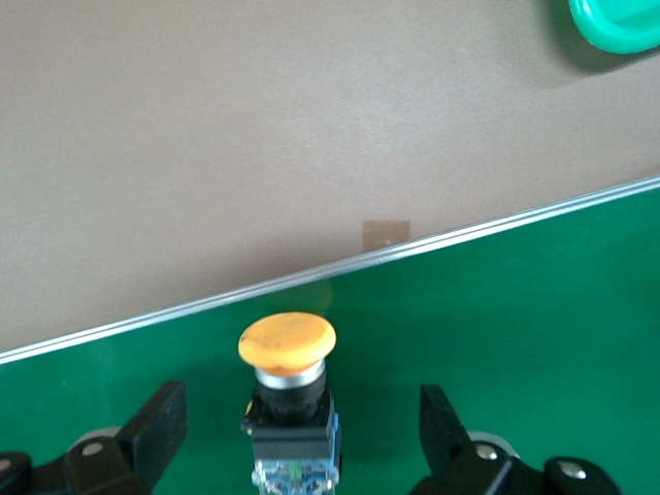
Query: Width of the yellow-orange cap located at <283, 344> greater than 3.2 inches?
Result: No
